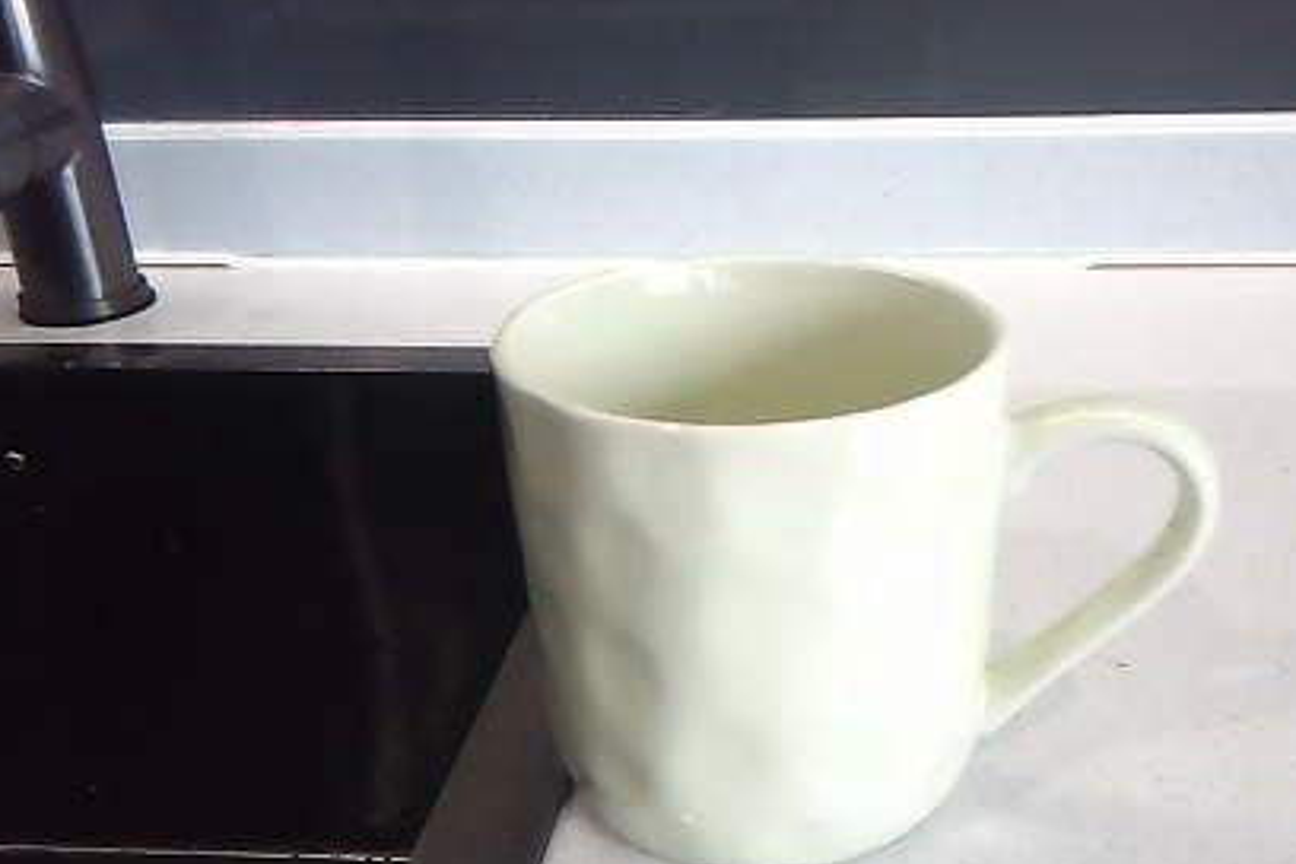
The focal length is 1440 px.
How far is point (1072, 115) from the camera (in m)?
0.575
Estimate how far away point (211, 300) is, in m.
0.568
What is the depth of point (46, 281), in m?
0.542
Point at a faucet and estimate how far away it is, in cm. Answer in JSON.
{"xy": [33, 119], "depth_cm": 50.2}
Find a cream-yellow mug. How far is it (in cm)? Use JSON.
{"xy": [760, 563], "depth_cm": 23.1}
